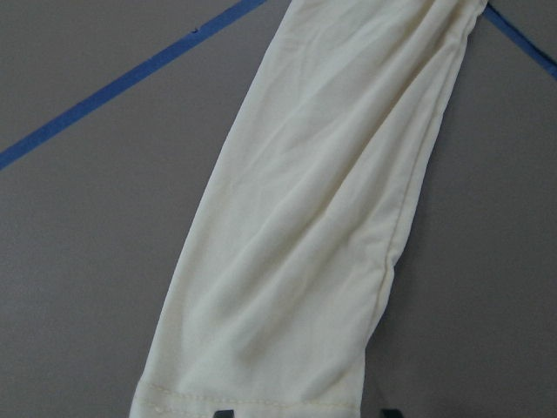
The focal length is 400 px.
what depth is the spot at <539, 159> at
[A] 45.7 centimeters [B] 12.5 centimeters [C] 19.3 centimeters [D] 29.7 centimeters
C
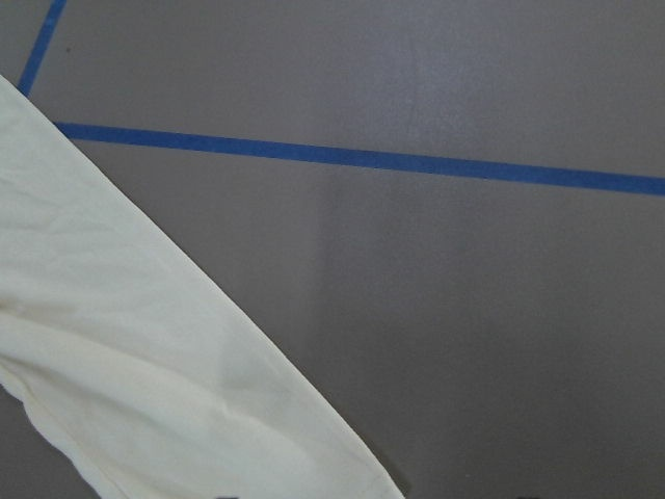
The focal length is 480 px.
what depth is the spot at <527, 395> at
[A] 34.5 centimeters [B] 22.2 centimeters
B
